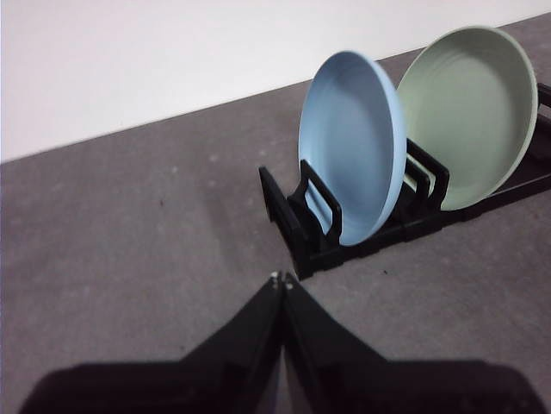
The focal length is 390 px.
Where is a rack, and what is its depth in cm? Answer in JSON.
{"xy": [416, 217], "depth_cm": 43.4}
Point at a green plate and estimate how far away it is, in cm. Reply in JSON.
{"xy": [467, 90], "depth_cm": 44.1}
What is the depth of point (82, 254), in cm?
49.8
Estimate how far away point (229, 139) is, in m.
0.673
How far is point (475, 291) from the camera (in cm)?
37.9
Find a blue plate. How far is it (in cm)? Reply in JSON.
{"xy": [353, 129], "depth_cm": 42.8}
